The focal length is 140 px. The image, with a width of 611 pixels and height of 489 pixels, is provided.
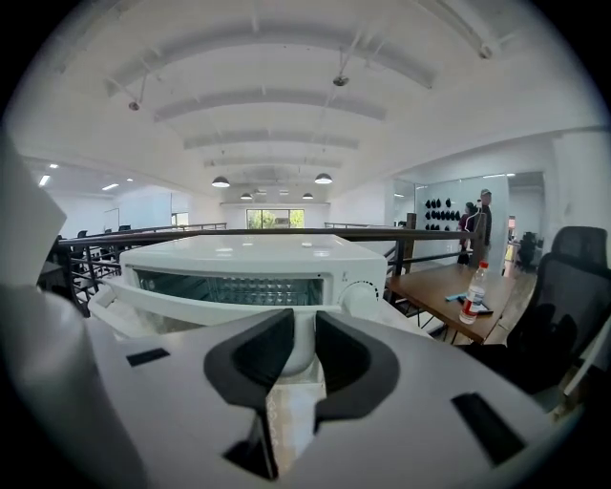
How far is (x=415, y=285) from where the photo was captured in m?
0.665

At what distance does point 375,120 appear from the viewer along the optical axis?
8.875 feet

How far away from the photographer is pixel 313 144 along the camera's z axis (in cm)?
397.1

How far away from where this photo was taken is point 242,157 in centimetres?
448.0

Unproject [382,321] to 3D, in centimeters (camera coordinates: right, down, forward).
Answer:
(24.0, 25.7, 39.3)

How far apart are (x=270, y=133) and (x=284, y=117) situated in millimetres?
783

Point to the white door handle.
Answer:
(297, 355)

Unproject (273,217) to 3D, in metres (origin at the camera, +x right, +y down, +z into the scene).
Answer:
(-1.668, -1.171, 6.888)

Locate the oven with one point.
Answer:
(247, 255)

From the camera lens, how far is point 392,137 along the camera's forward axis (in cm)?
253.5

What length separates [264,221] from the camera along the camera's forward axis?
22.536ft

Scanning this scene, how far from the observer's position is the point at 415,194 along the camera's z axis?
3.634 meters

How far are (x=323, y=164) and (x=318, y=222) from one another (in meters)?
2.762

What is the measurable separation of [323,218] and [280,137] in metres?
4.202

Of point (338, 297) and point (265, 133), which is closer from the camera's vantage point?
point (338, 297)

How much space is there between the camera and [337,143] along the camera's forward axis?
3.858m

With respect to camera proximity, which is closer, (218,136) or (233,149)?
(218,136)

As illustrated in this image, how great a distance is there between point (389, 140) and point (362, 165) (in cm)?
131.8

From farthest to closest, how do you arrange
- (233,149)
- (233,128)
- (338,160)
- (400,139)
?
1. (338,160)
2. (233,149)
3. (233,128)
4. (400,139)
